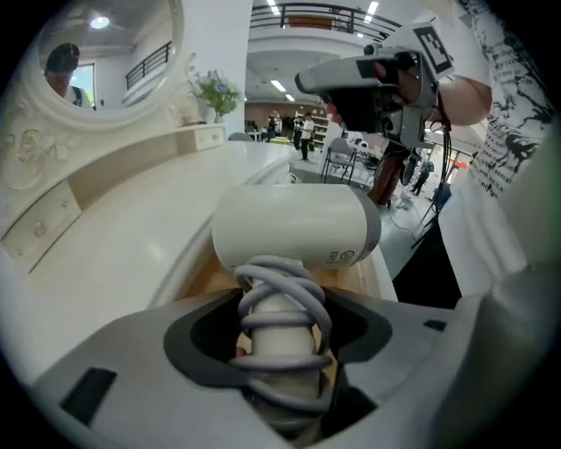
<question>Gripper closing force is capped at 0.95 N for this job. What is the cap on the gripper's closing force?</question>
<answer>The closing force is capped at 0.95 N.</answer>
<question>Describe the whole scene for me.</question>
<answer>A gripper holds a pale hair dryer with its grey cord wound around the handle, above an open drawer of a white dressing table. The table has an ornate mirror and a vase of flowers on the left, and another handheld gripper device is raised on the right. People, chairs and shelves can be seen further back in the room.</answer>
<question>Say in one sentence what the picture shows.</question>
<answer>A gripper is holding a cord-wrapped hair dryer over an open drawer of a white dressing table, with a busy indoor space behind it.</answer>
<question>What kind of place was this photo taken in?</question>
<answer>A large, bright indoor hall</answer>
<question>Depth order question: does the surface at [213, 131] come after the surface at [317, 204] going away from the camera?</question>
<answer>yep</answer>
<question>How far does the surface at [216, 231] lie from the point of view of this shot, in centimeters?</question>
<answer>about 7.8 centimeters</answer>
